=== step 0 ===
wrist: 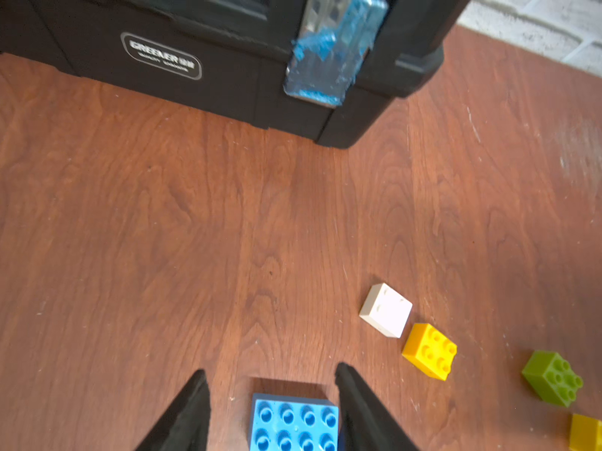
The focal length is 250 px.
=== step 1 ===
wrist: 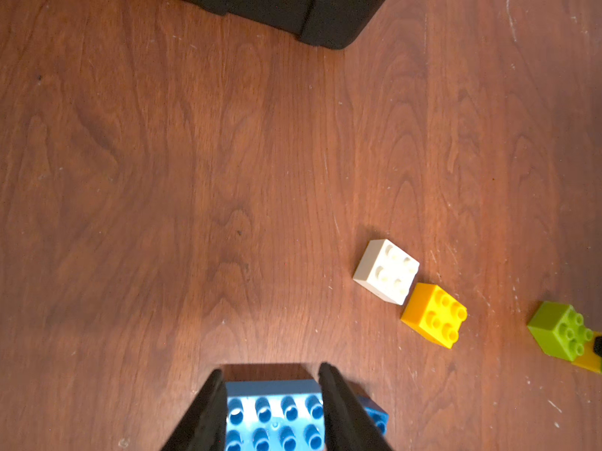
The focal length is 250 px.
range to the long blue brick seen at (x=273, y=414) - 142 millimeters
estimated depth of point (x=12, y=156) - 127 millimeters
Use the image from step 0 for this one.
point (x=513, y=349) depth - 270 millimeters
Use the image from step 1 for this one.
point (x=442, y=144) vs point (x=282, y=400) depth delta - 78 millimeters
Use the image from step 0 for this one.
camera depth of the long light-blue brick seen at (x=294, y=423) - 177 millimeters
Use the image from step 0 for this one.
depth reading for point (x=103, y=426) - 160 millimeters
